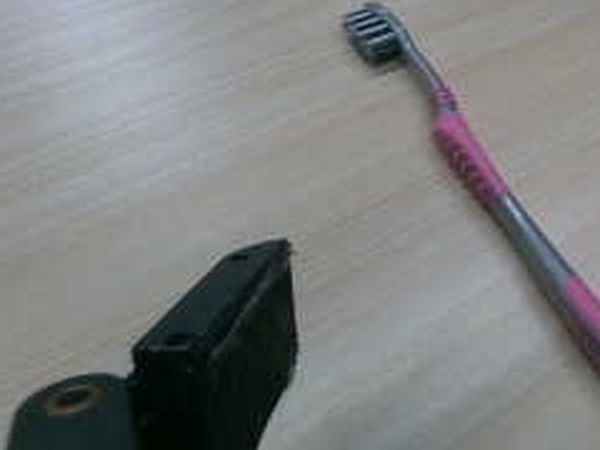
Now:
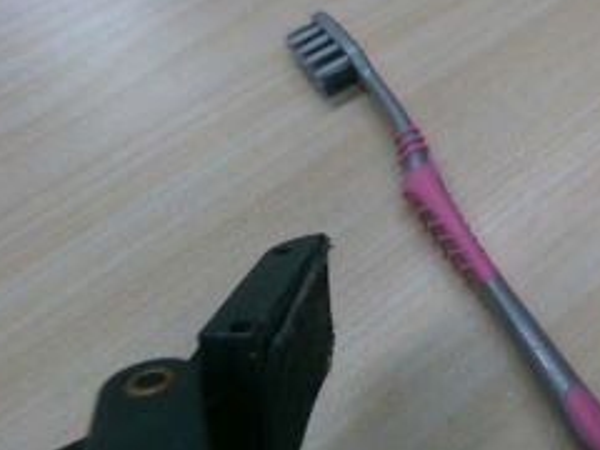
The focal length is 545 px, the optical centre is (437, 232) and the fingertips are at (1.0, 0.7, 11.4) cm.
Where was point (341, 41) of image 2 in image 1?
[390, 22]
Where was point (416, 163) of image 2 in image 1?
[445, 111]
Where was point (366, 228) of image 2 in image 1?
[397, 162]
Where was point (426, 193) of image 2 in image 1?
[453, 130]
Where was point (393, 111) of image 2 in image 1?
[428, 75]
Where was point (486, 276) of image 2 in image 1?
[501, 193]
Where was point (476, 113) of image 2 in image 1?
[497, 89]
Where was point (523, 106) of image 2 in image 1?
[537, 87]
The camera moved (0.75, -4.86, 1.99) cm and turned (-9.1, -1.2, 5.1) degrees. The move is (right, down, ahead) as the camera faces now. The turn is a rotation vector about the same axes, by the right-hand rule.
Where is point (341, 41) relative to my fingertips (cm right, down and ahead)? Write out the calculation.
In image 1: (390, 22)
Lens distortion: small
With the camera's turn undone = (390, 22) rotated by (9.1, 1.2, -5.1) degrees = (374, -79)
Shift in y = -79 - 41 = -120 px
Pixels from centre = -79 - 232 = -311 px
Depth = (focal length · move down - pixels from centre · move ahead) / shift = (545 · (-4.86) - (-311) · 1.99) / (-120) = (-2648.7 - (-618.89)) / (-120) = -2029.81 / (-120) = 16.9 cm
Right of the camera = (x - centre x) · depth / focal length = (341 - 437) · 16.9 / 545 = -3.0 cm
Down from the camera = (y - centre y) · depth / focal length = (41 - 232) · 16.9 / 545 = -5.9 cm
Offset = (right, down, depth) - fingertips = (-3.0, -5.9, 16.9) - (1.0, 0.7, 11.4) = (-4.0, -6.6, 5.5) cm
Is that point where the fingertips would close? no
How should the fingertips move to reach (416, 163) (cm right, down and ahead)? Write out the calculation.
In image 1: (445, 111)
Lens distortion: small
With the camera's turn undone = (445, 111) rotated by (9.1, 1.2, -5.1) degrees = (442, 15)
Shift in y = 15 - 163 = -148 px
Pixels from centre = 15 - 232 = -217 px
Depth = (focal length · move down - pixels from centre · move ahead) / shift = (545 · (-4.86) - (-217) · 1.99) / (-148) = (-2648.7 - (-431.83)) / (-148) = -2216.87 / (-148) = 15.0 cm
Right of the camera = (x - centre x) · depth / focal length = (416 - 437) · 15.0 / 545 = -0.6 cm
Down from the camera = (y - centre y) · depth / focal length = (163 - 232) · 15.0 / 545 = -1.9 cm
Offset = (right, down, depth) - fingertips = (-0.6, -1.9, 15.0) - (1.0, 0.7, 11.4) = (-1.6, -2.6, 3.6) cm
Is that point where the fingertips would close? no
